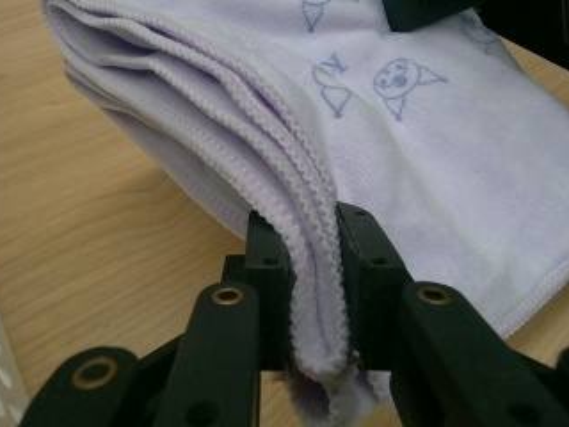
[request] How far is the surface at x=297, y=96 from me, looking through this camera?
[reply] Approximately 122 millimeters.
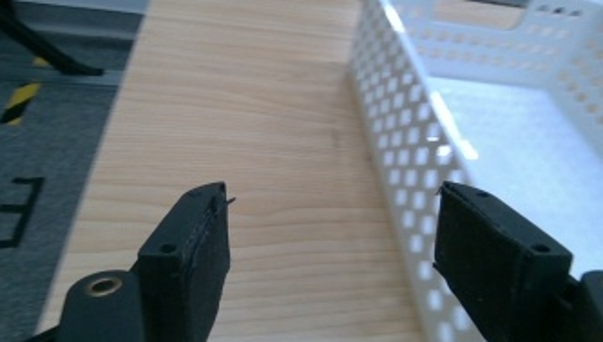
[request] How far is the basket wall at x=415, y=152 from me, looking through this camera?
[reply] Approximately 200 millimeters.
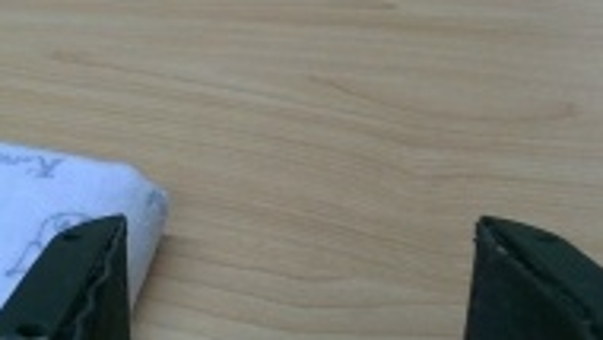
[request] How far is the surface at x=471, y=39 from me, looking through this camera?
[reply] Approximately 293 millimeters.
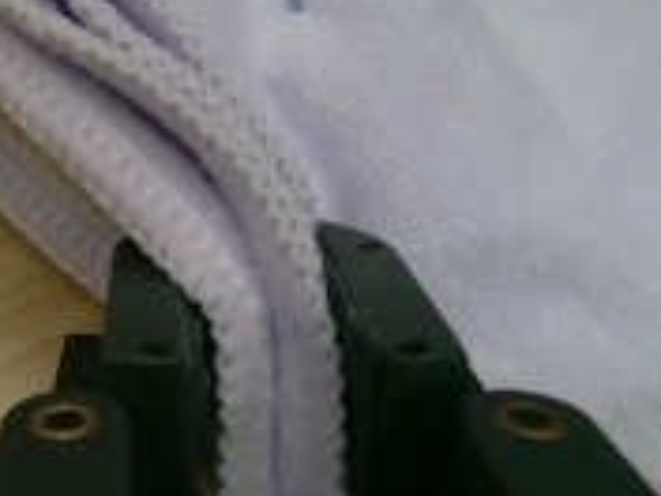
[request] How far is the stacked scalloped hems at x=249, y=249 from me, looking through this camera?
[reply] Approximately 91 millimeters.
